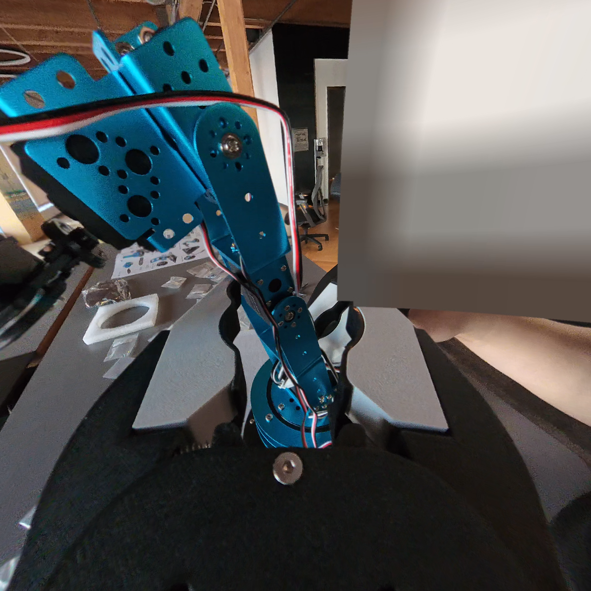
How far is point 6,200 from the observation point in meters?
4.447

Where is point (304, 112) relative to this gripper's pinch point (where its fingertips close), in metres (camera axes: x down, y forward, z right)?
(-3.613, 4.770, 0.175)

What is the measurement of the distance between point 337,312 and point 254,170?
156mm

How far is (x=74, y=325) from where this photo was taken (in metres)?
0.509

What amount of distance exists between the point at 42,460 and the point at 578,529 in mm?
525

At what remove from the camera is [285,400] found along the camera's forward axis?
0.229 m

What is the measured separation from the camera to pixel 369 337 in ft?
0.287

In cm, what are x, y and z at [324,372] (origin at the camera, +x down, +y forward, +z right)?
(5.9, 19.1, 2.3)

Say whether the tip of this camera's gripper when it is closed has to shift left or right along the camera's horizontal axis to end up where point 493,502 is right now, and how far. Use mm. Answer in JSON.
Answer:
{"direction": "right", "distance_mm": 39}

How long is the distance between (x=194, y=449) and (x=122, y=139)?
101mm

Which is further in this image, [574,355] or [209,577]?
[574,355]

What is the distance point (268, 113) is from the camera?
4.983 metres

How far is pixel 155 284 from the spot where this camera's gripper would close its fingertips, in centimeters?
60.5

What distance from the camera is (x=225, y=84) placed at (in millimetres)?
91

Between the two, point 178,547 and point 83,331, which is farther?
point 83,331

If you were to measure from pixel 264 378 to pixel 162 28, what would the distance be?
9.74 inches

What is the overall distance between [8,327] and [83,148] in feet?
0.202

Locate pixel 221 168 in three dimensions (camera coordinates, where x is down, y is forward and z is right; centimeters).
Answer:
(-4.7, 9.3, -2.8)

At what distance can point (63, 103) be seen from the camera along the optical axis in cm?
7.5

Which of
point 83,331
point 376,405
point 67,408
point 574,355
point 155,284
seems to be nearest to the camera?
point 376,405

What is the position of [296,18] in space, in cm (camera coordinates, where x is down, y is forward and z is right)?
(-466.3, 417.6, 1.8)

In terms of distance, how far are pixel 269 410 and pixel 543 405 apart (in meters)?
0.322

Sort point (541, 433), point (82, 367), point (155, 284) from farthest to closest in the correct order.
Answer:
1. point (155, 284)
2. point (82, 367)
3. point (541, 433)

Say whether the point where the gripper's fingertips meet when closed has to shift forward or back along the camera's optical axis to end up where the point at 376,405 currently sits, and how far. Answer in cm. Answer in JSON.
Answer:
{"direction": "back", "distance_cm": 8.7}

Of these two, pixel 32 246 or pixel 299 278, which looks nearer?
pixel 299 278

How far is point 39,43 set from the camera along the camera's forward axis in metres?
4.348

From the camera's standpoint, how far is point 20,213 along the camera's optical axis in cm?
473.4
